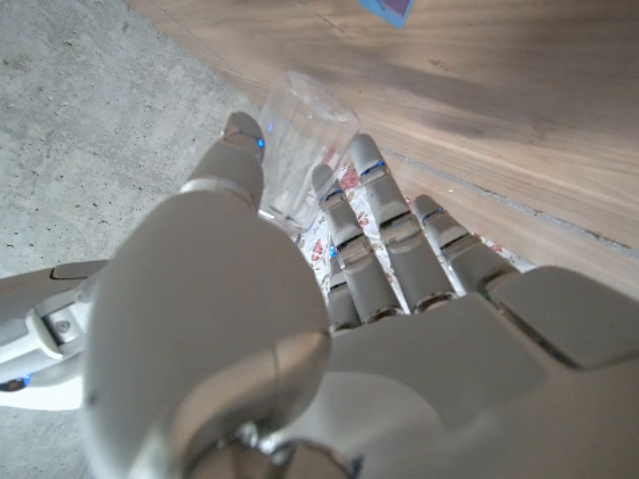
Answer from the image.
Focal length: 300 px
Input: What's the camera depth reading for the point at (388, 217)?
Output: I'd estimate 13.1 centimeters.
Input: What's the camera depth reading for the point at (60, 258)?
Output: I'd estimate 67.5 centimeters.
Input: What's the camera depth reading for the point at (172, 137)?
Output: I'd estimate 69.8 centimeters.
